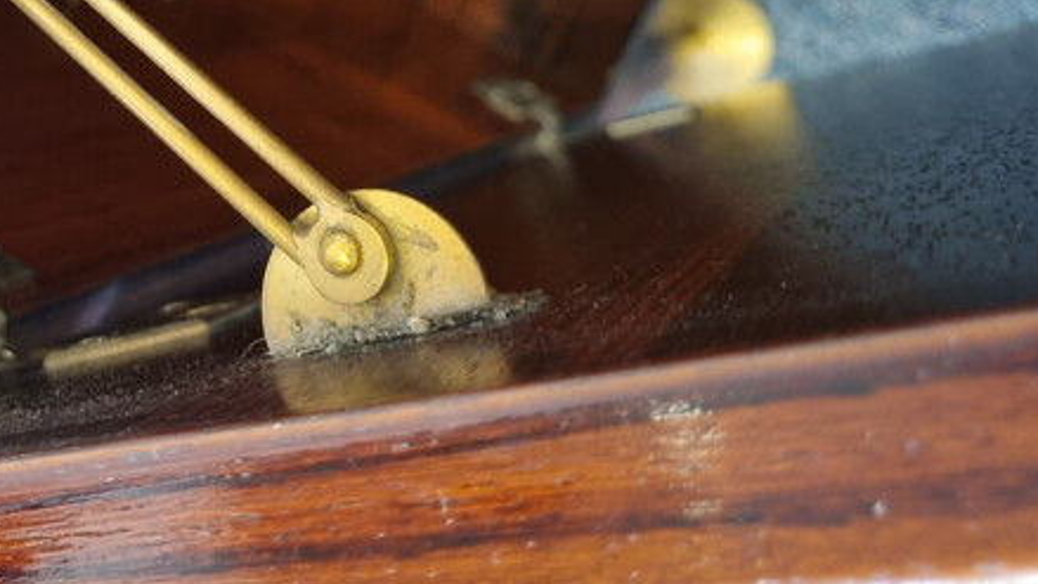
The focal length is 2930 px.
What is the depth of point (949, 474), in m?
0.30
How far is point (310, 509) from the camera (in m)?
0.35
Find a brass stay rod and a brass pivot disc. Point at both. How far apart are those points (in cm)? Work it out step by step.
Brass stay rod: pixel (143, 46), depth ≈ 43.5 cm
Brass pivot disc: pixel (391, 287), depth ≈ 40.9 cm
Difference in the image plane ≈ 4.7 cm
Depth difference = 43.5 - 40.9 = 2.6 cm
Straight-line distance = √(difference in the image plane² + depth difference²) = √(4.7² + 2.6²) = 5.4 cm
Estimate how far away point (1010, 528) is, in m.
0.29
